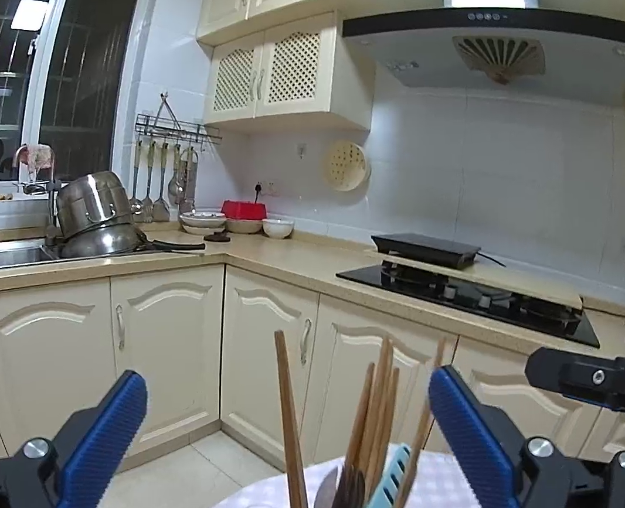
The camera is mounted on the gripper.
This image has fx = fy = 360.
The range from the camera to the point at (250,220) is six feet.
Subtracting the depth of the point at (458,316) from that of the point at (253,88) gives two feet.
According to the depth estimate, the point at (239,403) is four feet from the camera.
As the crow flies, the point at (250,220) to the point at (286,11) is three feet.
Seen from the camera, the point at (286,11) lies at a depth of four feet.
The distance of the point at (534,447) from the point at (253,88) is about five feet.
